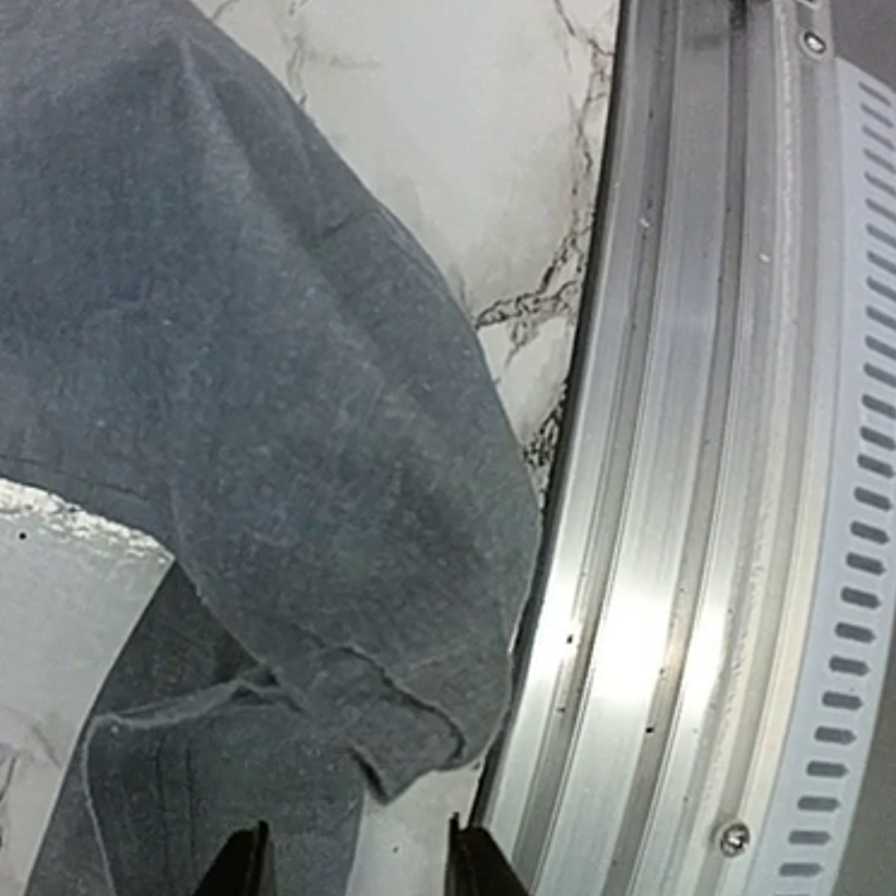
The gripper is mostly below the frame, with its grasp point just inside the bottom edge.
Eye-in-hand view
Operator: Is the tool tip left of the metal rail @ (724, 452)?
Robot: Yes
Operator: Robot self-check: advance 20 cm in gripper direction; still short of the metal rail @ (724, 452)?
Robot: No
